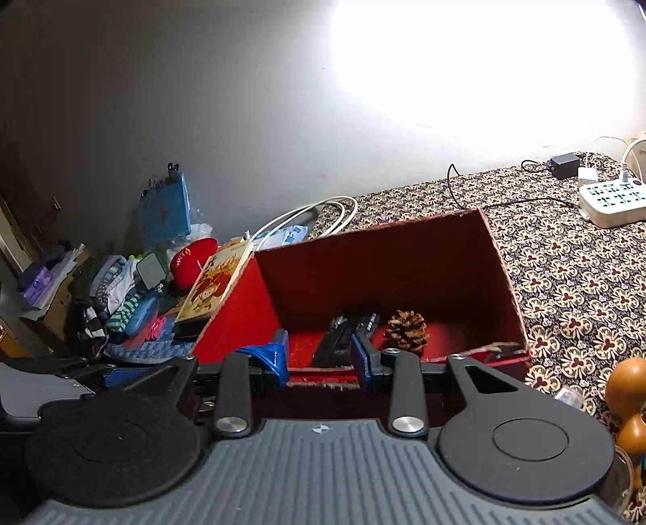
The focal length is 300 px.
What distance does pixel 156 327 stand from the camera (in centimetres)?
60.0

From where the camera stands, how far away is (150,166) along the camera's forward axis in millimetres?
815

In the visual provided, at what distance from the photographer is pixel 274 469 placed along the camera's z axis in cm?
4.4

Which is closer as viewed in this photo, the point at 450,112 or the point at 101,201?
the point at 450,112

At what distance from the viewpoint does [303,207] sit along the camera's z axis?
0.784 m

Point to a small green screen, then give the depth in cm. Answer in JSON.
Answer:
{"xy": [342, 338], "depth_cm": 35.0}

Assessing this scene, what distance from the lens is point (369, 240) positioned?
0.334 m

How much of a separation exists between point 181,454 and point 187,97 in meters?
0.844

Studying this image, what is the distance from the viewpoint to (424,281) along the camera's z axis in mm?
344

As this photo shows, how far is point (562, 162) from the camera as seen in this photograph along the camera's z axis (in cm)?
43.2

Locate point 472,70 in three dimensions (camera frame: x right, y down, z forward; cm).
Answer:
(31.0, -39.7, 47.0)

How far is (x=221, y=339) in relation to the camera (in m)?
0.305

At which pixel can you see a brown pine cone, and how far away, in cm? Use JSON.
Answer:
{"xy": [406, 330], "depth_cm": 31.1}

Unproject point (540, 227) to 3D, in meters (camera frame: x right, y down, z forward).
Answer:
(0.344, -0.056, 0.383)

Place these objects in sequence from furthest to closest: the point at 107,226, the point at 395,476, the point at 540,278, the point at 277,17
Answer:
1. the point at 107,226
2. the point at 277,17
3. the point at 540,278
4. the point at 395,476

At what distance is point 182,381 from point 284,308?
352 mm

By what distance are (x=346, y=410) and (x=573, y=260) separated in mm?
361

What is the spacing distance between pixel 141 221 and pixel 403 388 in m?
1.036

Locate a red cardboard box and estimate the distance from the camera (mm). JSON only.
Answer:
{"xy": [503, 283], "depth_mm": 206}

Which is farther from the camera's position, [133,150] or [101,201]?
[101,201]
